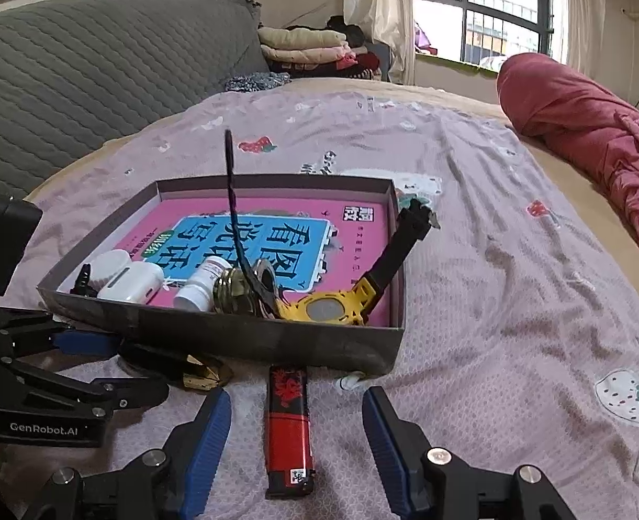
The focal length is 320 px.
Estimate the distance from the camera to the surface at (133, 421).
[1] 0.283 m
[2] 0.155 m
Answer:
[2]
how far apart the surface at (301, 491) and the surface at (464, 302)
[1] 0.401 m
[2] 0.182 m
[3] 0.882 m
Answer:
[2]
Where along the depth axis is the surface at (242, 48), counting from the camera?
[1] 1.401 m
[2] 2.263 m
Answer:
[1]
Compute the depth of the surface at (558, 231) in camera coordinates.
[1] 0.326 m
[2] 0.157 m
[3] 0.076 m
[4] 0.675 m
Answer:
[1]
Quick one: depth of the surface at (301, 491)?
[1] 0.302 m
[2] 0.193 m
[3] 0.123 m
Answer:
[3]
